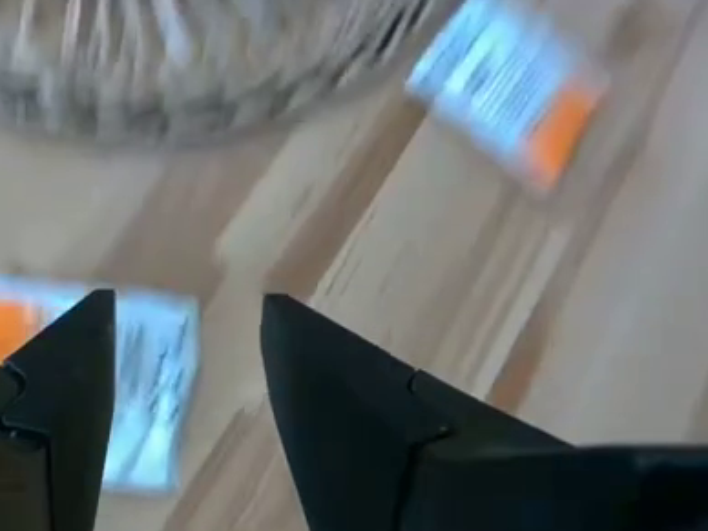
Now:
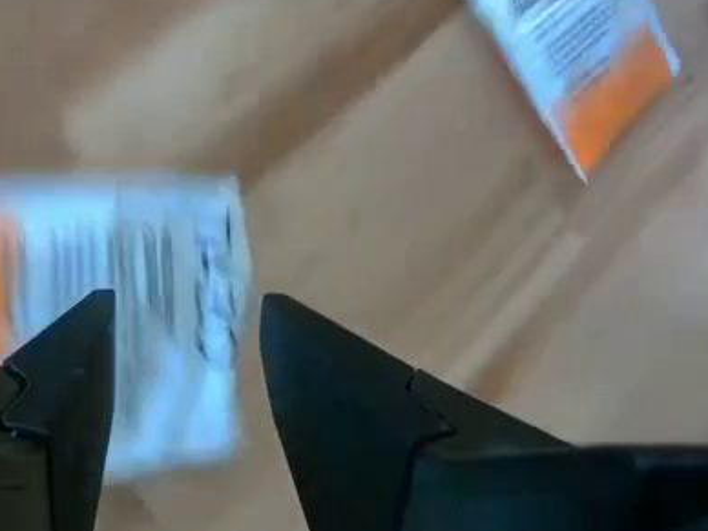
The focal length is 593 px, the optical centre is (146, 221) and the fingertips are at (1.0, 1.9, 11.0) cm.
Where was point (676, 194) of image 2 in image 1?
[631, 175]
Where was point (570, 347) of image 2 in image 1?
[583, 314]
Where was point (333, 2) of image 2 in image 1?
[350, 131]
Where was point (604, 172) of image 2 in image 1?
[567, 181]
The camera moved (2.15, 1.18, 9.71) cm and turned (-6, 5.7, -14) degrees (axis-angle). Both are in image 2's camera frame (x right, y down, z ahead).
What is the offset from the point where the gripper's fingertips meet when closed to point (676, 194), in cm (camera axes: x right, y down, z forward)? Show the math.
In image 1: (631, 175)
Lens distortion: small
With the camera's turn undone = (631, 175) rotated by (6, -5.7, 14) degrees = (546, 222)
Parallax in x = 546 - 676 = -130 px
Pixels from centre = 546 - 146 = 400 px
Depth = (focal length * move right - pixels from centre * move ahead) / parallax = (593 * 2.15 - 400 * 9.71) / (-130) = (1274.95 - 3884) / (-130) = -2609.05 / (-130) = 20.1 cm
Right of the camera: about 18.2 cm
Down from the camera: about -0.9 cm
From the fingertips = (right, down, depth) - fingertips = (18.2, -0.9, 20.1) - (1.0, 1.9, 11.0) = (17.2, -2.8, 9.1) cm
Is that point where the fingertips would close? no
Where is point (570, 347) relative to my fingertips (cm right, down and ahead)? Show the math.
In image 1: (583, 314)
Lens distortion: small
With the camera's turn undone = (583, 314) rotated by (6, -5.7, 14) degrees = (467, 336)
Parallax in x = 467 - 570 = -103 px
Pixels from centre = 467 - 146 = 321 px
Depth = (focal length * move right - pixels from centre * move ahead) / parallax = (593 * 2.15 - 321 * 9.71) / (-103) = (1274.95 - 3116.91) / (-103) = -1841.96 / (-103) = 17.9 cm
Right of the camera = (x - centre x) * depth / focal length = (570 - 146) * 17.9 / 593 = 12.8 cm
Down from the camera = (y - centre y) * depth / focal length = (347 - 221) * 17.9 / 593 = 3.8 cm
From the fingertips = (right, down, depth) - fingertips = (12.8, 3.8, 17.9) - (1.0, 1.9, 11.0) = (11.8, 1.9, 6.9) cm
Is that point where the fingertips would close? no
